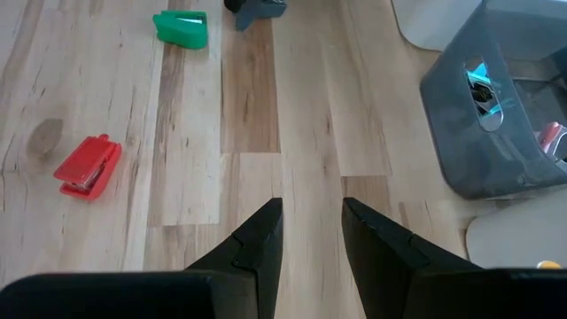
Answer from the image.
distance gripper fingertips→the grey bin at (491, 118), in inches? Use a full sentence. The gap from the gripper tips to the grey bin at (491, 118) is around 5.9 inches.
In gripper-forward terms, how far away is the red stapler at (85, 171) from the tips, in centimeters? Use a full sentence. To be level with the red stapler at (85, 171), the gripper must still advance 5.1 centimeters.
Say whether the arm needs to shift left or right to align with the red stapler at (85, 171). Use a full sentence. The side of the gripper that the red stapler at (85, 171) is on is the left.
